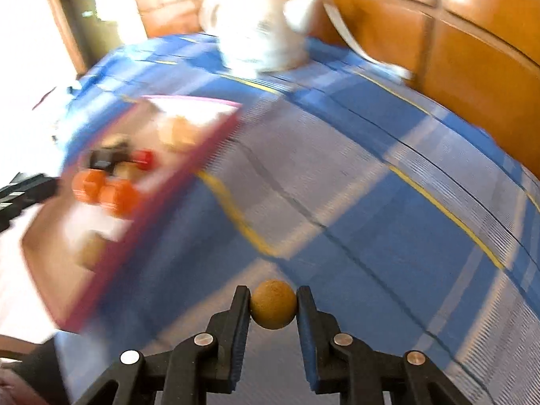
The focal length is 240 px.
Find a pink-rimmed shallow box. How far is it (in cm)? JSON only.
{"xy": [69, 290], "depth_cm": 18.2}
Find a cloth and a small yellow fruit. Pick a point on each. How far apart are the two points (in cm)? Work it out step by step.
Cloth: at (349, 186), depth ~ 22.2 cm
Small yellow fruit: at (274, 300), depth ~ 10.7 cm
Gap across the image ~ 10.2 cm
Depth gap = 22.2 - 10.7 = 11.5 cm
Total distance = sqrt(gap across the image**2 + depth gap**2) = sqrt(10.2**2 + 11.5**2) = 15.4 cm
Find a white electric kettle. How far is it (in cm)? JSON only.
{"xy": [261, 26], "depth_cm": 27.8}
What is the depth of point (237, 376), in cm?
7.1
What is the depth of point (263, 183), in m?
0.229
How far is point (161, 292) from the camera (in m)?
0.175
